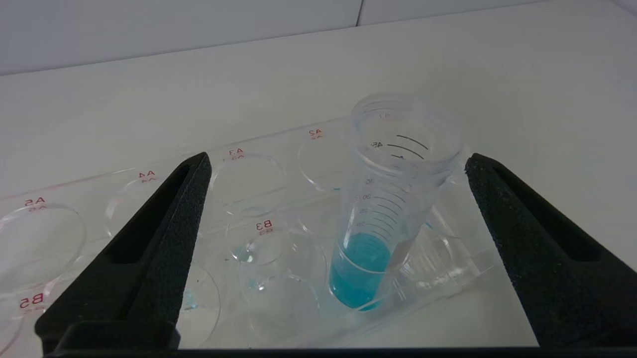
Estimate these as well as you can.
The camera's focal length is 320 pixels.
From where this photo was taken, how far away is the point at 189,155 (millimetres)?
~220 mm
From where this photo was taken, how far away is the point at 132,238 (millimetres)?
~79 mm
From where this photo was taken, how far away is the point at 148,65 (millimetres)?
~265 mm
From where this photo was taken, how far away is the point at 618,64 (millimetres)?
~362 mm
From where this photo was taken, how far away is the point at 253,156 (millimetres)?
~226 mm
